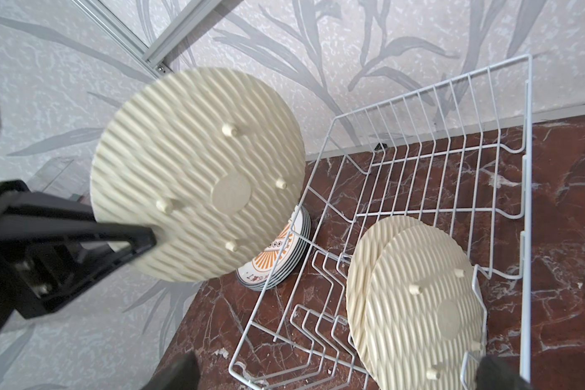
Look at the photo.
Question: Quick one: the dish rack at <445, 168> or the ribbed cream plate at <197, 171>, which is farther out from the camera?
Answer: the dish rack

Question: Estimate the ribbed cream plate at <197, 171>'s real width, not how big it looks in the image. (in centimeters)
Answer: approximately 14.1 centimetres

